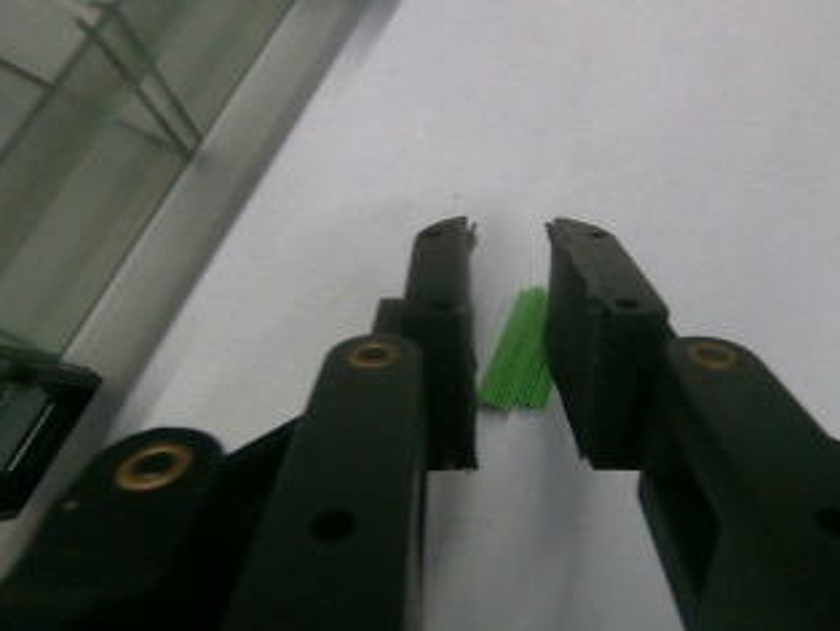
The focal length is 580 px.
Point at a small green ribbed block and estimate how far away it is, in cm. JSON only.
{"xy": [517, 378], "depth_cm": 11.4}
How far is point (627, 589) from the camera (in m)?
0.114
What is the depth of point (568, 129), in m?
0.129
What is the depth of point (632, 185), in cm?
12.9
